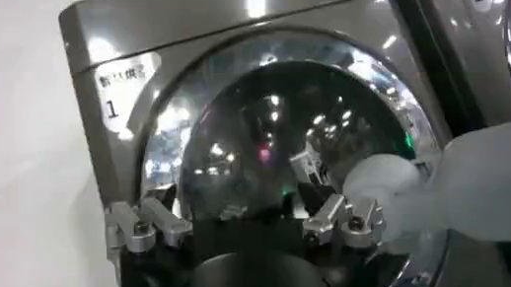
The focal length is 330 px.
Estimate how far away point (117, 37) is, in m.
0.578
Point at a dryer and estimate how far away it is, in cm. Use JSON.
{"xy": [250, 81], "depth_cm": 57.7}
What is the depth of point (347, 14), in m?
0.652
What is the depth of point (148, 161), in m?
0.534
